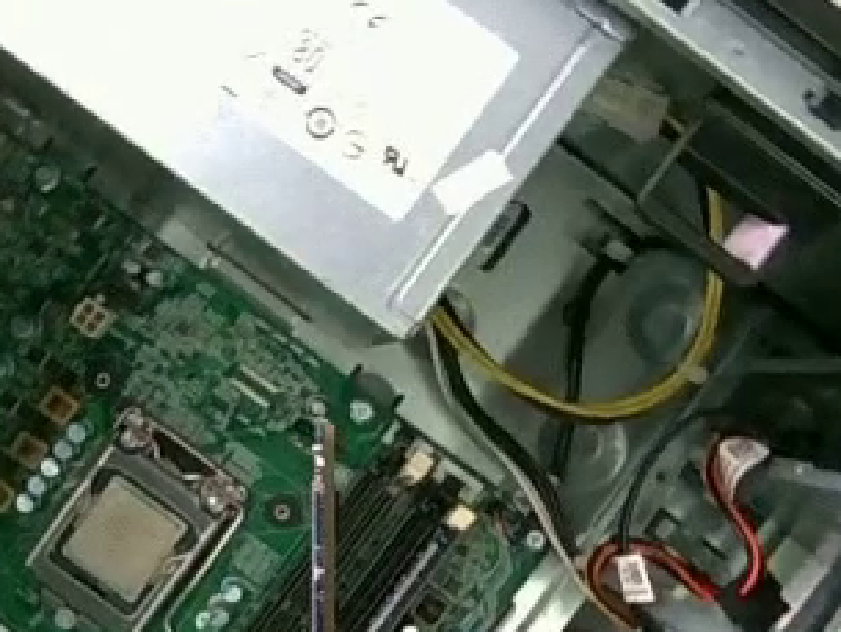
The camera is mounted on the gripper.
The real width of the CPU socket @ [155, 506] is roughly 50 mm.
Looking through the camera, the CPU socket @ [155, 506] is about 362 mm away.
